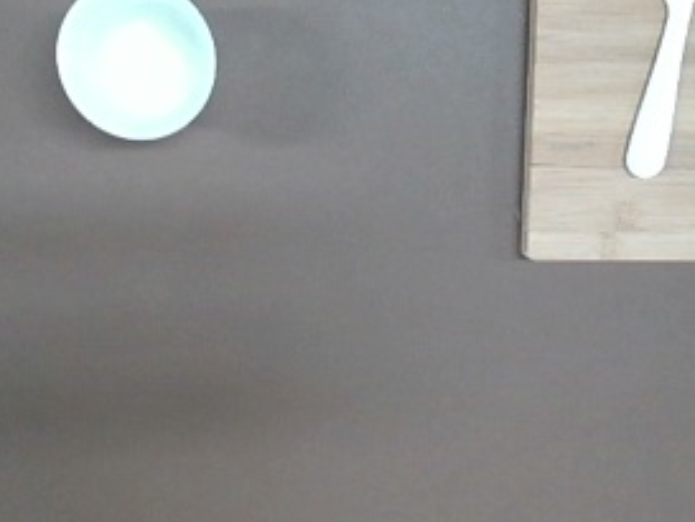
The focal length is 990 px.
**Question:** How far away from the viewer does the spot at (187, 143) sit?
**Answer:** 0.567 meters.

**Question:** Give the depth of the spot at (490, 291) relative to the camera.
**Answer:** 0.588 meters.

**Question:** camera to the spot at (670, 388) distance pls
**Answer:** 0.603 meters.

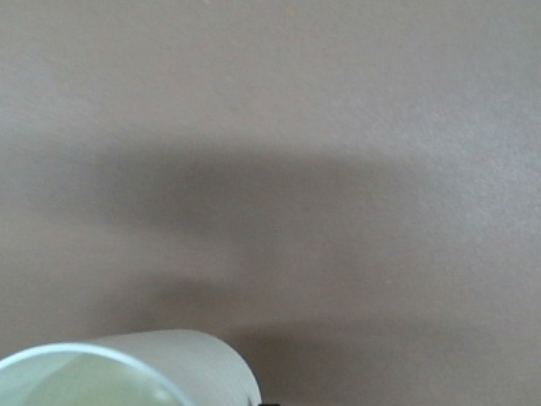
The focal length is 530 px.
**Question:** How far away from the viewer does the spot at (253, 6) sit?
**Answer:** 0.209 meters.

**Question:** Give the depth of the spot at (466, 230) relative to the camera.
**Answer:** 0.198 meters.

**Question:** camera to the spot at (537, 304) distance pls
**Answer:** 0.195 meters.

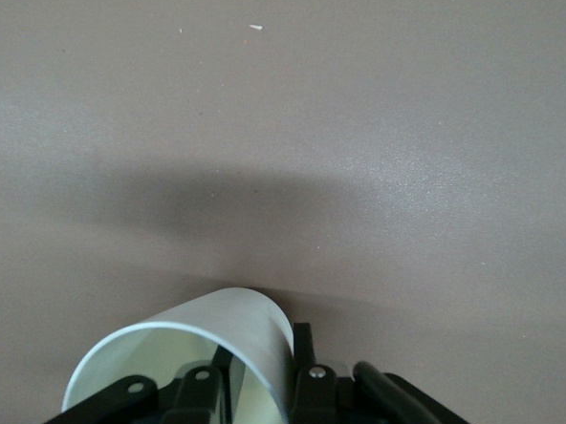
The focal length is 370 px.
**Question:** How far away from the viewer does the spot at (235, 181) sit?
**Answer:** 0.189 meters.

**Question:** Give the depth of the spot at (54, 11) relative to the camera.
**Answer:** 0.192 meters.

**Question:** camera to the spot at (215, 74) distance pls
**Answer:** 0.187 meters.

